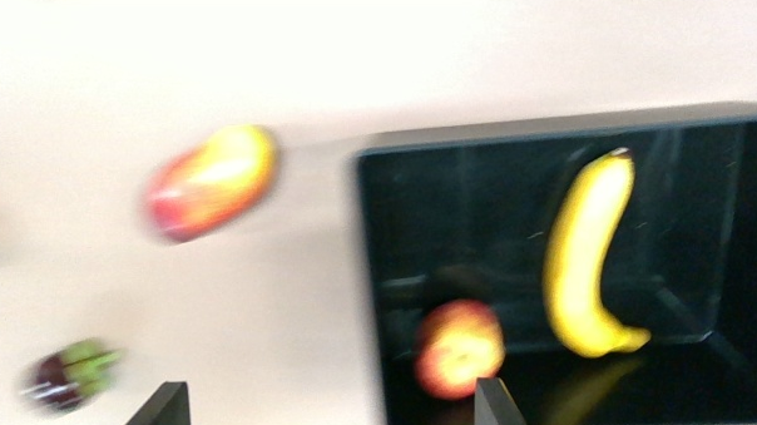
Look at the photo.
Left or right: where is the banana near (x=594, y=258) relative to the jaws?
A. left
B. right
B.

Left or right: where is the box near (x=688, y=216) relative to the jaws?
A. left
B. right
B.

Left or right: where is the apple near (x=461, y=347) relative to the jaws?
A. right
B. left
A.

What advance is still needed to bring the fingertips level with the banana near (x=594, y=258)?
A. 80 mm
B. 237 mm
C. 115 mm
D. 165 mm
B.

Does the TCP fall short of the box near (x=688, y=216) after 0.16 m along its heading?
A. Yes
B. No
A.

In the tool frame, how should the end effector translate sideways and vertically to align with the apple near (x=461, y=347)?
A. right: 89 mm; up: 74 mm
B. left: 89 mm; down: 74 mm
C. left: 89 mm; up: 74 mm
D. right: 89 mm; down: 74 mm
D.

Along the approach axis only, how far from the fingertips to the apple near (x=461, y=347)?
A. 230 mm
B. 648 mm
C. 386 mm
A.

